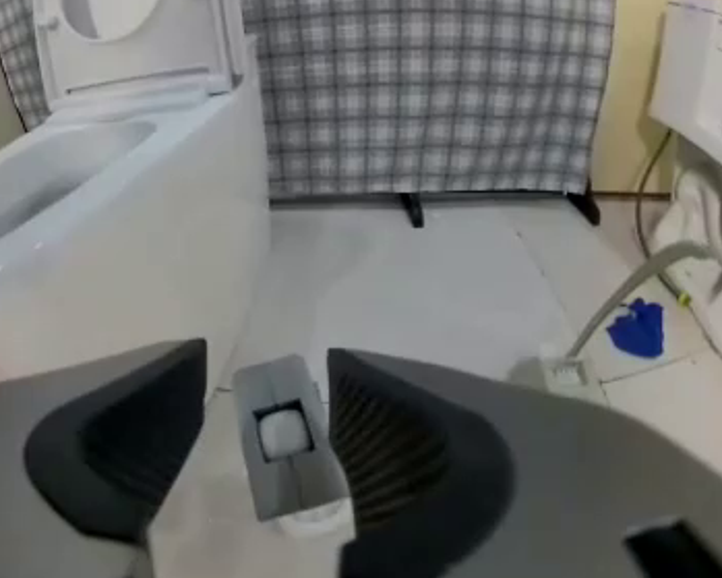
### What depth does the camera see point 499,224 at?
88.0 centimeters

### Depth comparison between point 524,191 and point 439,32: which is farther?
point 524,191

### Compared with point 100,411, is point 92,230 farther from the camera? Answer yes or no.
yes

### From where this photo was taken, how far away is point 338,135?
71.6 centimeters

